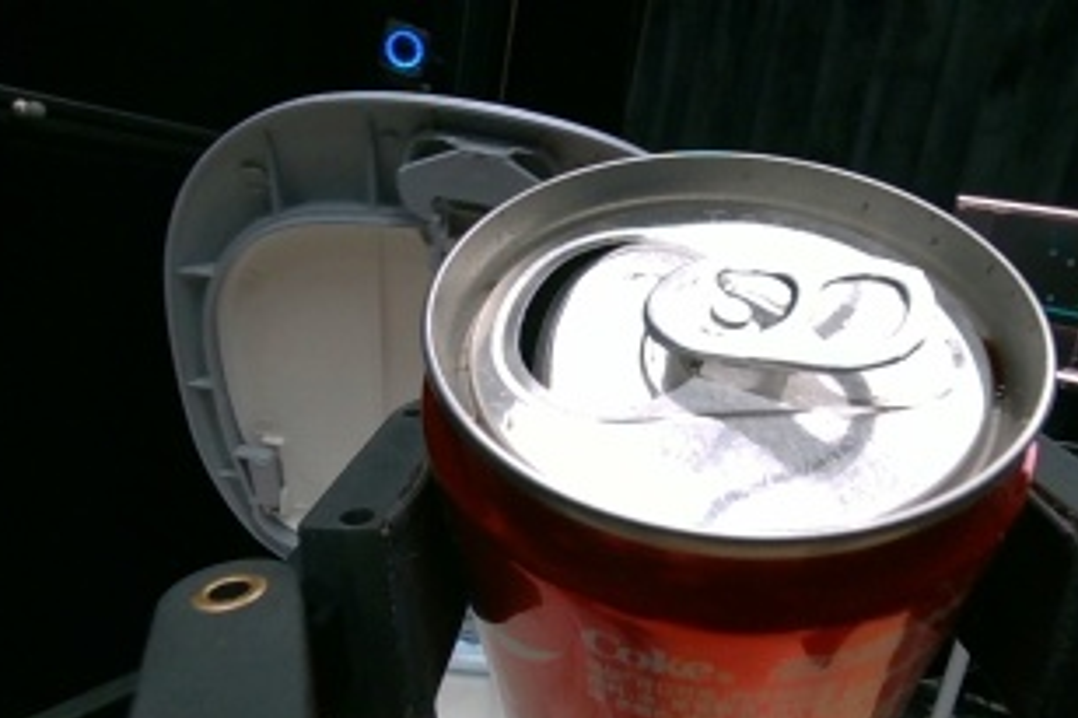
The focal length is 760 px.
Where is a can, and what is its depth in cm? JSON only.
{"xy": [740, 390], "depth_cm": 7.8}
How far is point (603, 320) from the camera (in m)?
0.084
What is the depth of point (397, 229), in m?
0.228
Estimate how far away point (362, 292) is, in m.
0.244
